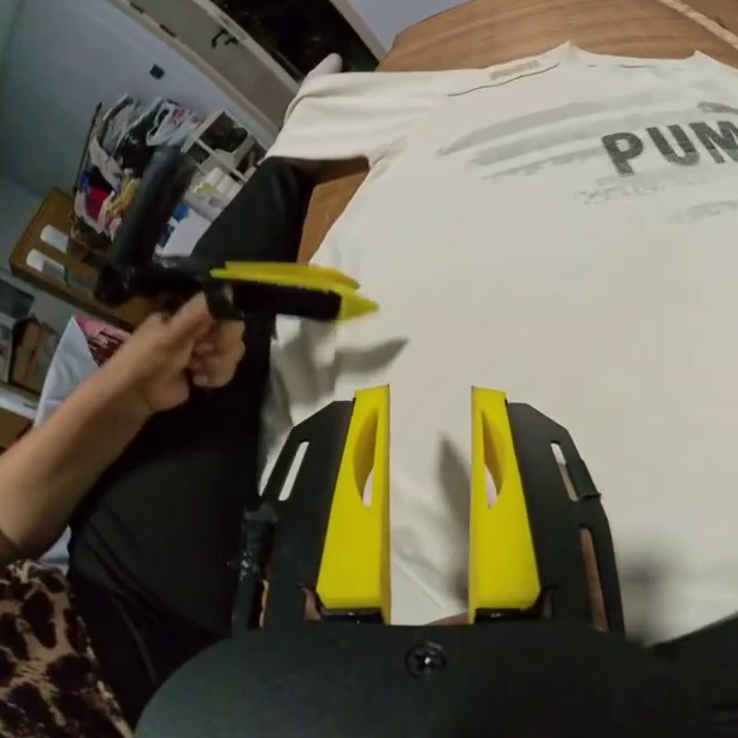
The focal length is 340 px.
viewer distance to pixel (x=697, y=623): 3.6 inches.
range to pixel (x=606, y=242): 8.4 inches.
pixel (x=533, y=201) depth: 10.7 inches.
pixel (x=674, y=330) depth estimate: 6.3 inches.
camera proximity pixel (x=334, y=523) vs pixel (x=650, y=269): Pixel (x=334, y=523).
